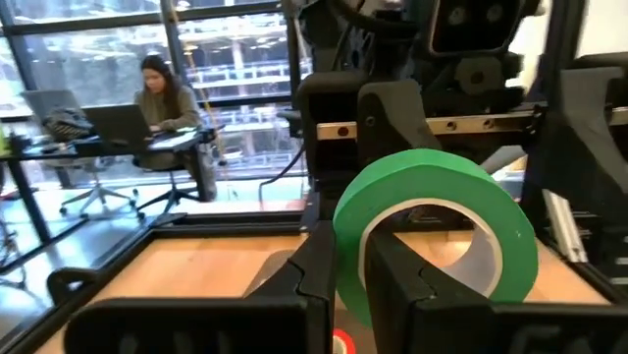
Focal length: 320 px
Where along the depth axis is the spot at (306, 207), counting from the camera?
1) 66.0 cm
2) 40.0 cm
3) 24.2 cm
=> 1
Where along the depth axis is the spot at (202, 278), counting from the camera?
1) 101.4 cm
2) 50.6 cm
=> 2
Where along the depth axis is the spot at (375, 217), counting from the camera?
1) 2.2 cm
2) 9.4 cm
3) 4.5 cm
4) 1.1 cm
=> 2
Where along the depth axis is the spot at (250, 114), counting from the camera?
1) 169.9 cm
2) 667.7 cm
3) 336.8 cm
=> 3
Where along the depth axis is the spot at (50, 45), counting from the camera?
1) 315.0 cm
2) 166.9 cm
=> 1
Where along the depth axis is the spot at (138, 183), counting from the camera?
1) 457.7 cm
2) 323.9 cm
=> 2
